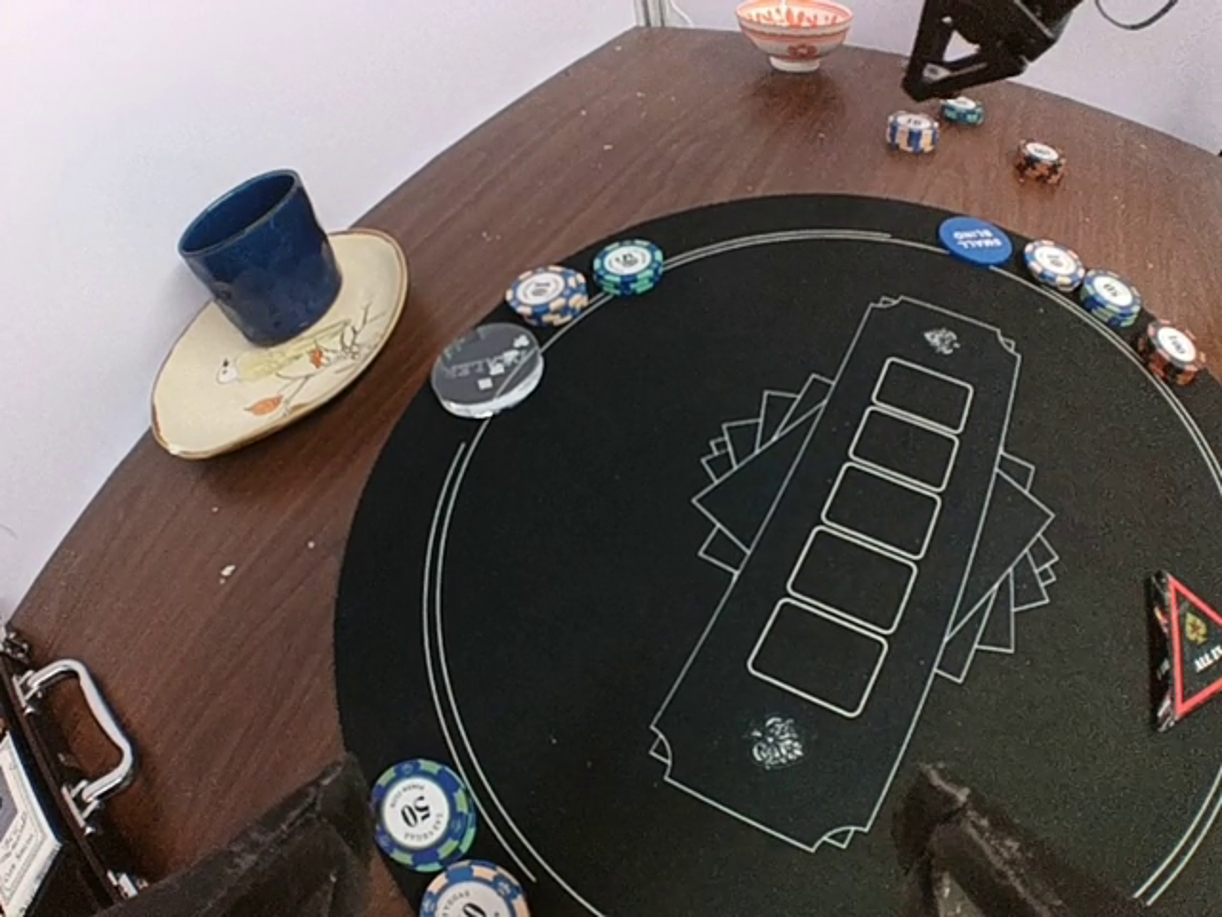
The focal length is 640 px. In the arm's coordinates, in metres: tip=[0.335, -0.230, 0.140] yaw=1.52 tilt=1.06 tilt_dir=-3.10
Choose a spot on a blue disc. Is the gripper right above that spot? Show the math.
Blue disc: pixel (974, 239)
Spot straight below the gripper: (693, 851)
Gap right in the picture ≈ 0.195 m
Gap up in the picture ≈ 0.312 m
Picture right, in the arm's axes = (cos(yaw), sin(yaw)) = (cos(1.52), sin(1.52)) = (0.051, 0.999)
Picture up, in the arm's axes = (-sin(yaw), cos(yaw)) = (-0.999, 0.051)
Move = gap right × picture right + gap up × picture up = 0.195 × (0.051, 0.999) + 0.312 × (-0.999, 0.051) = (-0.302, 0.211) m
Goal = tip + move = (0.335, -0.230) + (-0.302, 0.211) = (0.033, -0.019) m
Length of the move = √((-0.302)² + 0.211²) = 0.368 m
Lined up (within 0.02 m)? 0.368 ≥ 0.02, so no
